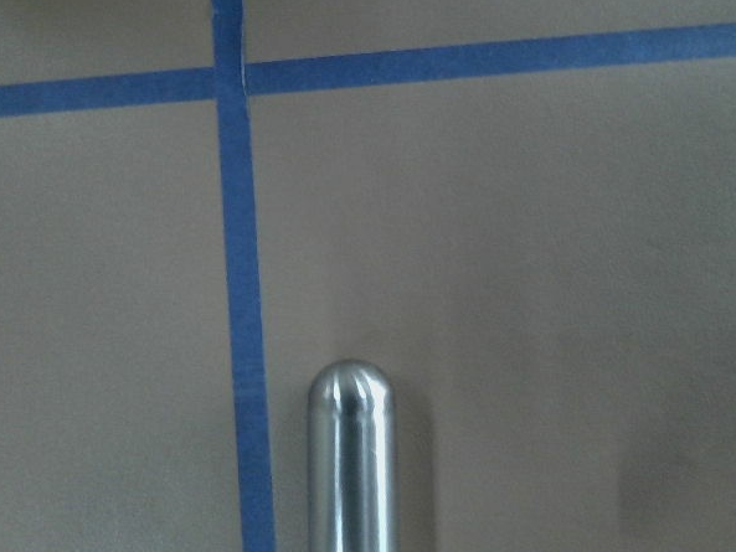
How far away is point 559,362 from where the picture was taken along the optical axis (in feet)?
0.54

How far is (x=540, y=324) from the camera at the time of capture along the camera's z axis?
0.17 metres

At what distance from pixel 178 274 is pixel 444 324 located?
3.14 inches

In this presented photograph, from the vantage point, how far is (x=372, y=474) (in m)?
0.16

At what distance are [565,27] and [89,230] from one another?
15.1 cm

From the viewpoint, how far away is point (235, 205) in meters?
0.17

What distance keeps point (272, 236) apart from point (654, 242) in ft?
0.36

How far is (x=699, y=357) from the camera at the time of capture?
0.538 feet

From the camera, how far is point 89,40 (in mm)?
173

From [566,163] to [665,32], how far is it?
47 millimetres

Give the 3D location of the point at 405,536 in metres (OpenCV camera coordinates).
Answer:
(0.011, 0.075, 0.166)

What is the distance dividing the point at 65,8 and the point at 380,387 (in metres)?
0.15

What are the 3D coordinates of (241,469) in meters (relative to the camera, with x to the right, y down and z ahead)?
(-0.037, 0.057, 0.169)

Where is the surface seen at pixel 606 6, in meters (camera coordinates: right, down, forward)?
(0.068, -0.077, 0.166)

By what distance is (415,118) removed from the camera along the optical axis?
168 mm

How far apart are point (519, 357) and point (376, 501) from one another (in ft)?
0.19

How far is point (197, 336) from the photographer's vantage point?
0.557 ft

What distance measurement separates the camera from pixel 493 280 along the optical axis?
167 millimetres
